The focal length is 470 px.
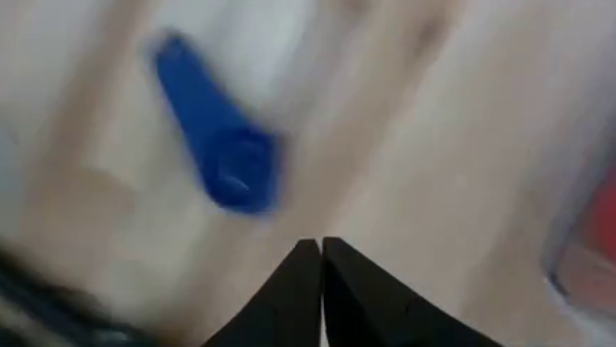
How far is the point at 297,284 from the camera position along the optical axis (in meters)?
0.079

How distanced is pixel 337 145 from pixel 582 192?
0.464 ft

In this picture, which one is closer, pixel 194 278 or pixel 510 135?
pixel 510 135

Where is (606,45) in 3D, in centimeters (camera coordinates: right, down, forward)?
(16.1, -6.9, 26.1)

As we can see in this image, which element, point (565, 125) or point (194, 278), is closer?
point (565, 125)

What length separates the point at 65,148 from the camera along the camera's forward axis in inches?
12.78

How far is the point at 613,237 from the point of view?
0.273 meters

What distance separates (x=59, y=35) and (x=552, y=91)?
318 millimetres

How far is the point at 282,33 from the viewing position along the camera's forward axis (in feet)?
0.947

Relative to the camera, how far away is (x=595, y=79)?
0.866 ft

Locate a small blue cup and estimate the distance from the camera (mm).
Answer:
(219,152), 289 mm

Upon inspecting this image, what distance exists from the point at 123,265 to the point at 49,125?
116mm

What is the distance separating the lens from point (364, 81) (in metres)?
0.284

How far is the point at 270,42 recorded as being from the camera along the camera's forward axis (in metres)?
0.291

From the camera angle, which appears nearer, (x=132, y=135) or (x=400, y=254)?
(x=400, y=254)

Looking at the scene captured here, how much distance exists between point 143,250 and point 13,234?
11.2 centimetres

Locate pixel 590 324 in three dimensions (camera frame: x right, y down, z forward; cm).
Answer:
(16.5, 8.9, 28.1)

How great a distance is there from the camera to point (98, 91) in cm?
31.4
